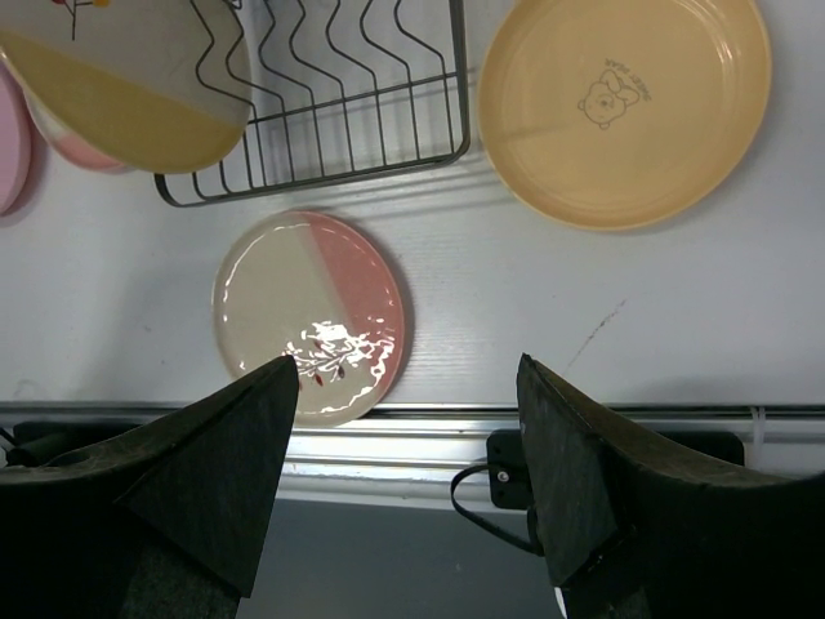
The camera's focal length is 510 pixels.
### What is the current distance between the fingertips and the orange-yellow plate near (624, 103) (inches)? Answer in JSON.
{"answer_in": 13.1}

